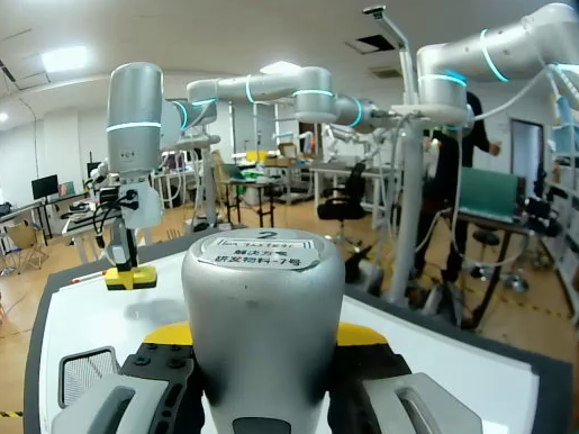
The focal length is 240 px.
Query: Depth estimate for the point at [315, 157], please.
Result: 5.242 metres
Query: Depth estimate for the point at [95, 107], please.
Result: 3.227 metres
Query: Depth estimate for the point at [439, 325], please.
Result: 0.331 metres
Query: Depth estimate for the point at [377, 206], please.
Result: 3.079 metres
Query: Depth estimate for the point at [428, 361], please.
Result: 0.263 metres
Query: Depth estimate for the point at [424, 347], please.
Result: 0.291 metres
